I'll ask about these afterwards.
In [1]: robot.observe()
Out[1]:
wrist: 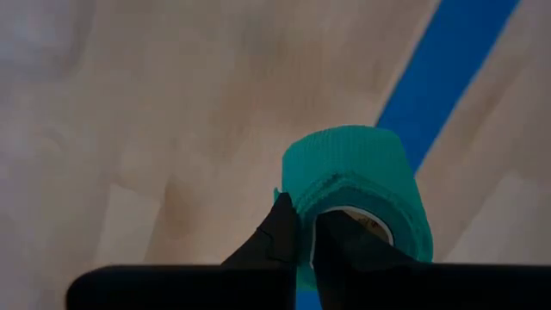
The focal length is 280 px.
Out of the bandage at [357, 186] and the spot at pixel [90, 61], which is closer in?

It's the bandage at [357, 186].

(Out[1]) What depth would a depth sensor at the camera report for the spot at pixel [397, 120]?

Estimated at 8.6 inches.

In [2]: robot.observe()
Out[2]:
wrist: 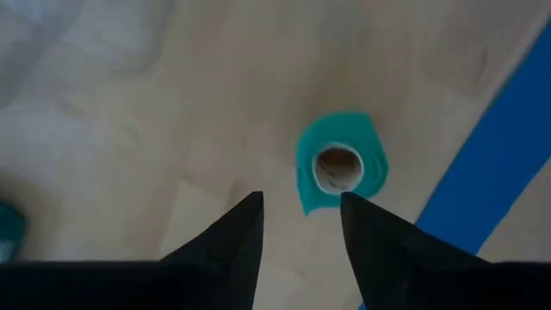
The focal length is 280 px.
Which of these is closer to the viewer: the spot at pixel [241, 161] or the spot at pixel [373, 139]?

The spot at pixel [373, 139] is the nearer one.

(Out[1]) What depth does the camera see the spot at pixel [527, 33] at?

I'd say 7.8 inches.

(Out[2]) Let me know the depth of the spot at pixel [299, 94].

7.4 inches.

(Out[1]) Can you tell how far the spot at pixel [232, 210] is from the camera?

9.4 inches.

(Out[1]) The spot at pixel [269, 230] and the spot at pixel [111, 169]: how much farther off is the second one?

Roughly 6.0 inches.

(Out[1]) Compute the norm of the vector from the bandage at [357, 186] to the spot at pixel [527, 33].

Somewhere around 8.6 inches.

